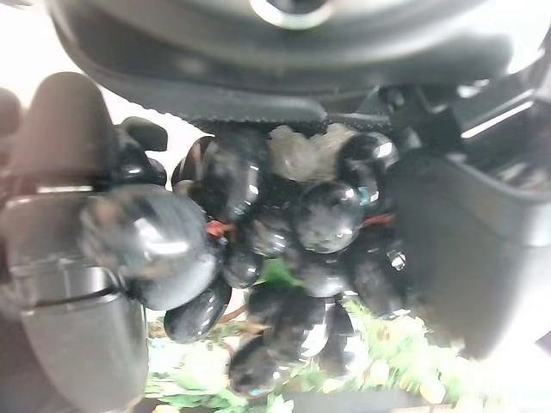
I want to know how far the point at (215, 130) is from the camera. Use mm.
81
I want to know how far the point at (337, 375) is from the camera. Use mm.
89
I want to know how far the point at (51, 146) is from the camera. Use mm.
67
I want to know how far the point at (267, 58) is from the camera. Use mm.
52
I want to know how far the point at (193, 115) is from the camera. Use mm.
64
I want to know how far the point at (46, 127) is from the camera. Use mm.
67
